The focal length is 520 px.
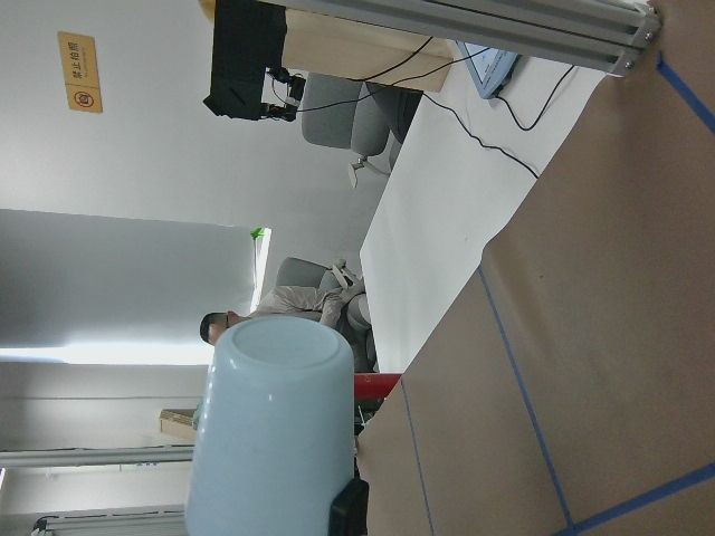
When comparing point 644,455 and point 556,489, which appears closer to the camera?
point 644,455

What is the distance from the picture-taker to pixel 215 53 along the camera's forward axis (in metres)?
1.124

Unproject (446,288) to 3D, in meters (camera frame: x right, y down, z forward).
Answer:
(0.200, 0.051, 1.183)

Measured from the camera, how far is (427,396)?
1.009 m

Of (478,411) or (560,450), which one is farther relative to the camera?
(478,411)

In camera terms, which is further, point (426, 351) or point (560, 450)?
point (426, 351)

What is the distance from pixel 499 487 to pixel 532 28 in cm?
61.3

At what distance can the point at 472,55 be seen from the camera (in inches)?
41.99

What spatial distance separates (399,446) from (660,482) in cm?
69.5

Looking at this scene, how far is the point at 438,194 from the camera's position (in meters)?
1.250

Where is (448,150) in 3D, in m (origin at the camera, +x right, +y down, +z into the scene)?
(0.211, -0.274, 1.218)

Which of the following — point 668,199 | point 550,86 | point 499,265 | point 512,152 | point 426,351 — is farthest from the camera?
point 426,351

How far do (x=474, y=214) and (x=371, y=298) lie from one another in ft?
2.255

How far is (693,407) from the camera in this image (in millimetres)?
466

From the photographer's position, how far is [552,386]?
0.655 meters

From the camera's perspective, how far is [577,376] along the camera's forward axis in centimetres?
61.4

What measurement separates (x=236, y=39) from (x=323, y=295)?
1730mm

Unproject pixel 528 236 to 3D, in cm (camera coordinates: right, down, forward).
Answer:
(23.6, -4.2, 71.7)

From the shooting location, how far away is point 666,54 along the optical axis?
0.511 m

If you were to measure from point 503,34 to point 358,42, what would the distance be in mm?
731

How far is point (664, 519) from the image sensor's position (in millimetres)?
488

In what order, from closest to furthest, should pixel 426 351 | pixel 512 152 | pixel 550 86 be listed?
pixel 550 86 < pixel 512 152 < pixel 426 351

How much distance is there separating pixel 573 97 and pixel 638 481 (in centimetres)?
55.9
